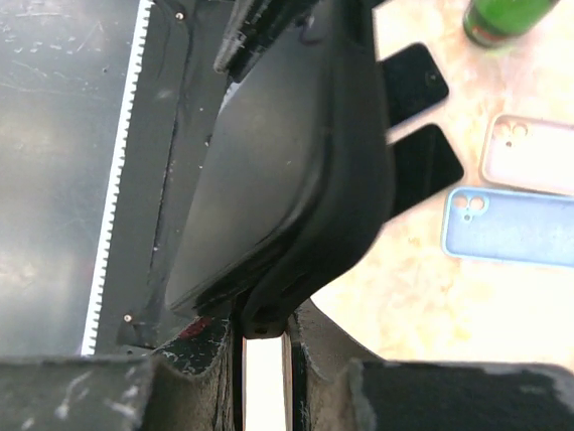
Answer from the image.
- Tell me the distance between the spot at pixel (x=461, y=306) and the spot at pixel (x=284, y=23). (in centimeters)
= 38.9
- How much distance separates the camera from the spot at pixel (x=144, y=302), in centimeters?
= 45.3
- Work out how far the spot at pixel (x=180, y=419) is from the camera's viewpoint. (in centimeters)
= 4.8
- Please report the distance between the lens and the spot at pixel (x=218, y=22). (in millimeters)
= 452
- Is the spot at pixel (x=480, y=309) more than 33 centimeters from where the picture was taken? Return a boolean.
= true
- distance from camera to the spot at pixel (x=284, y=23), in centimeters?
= 13.8
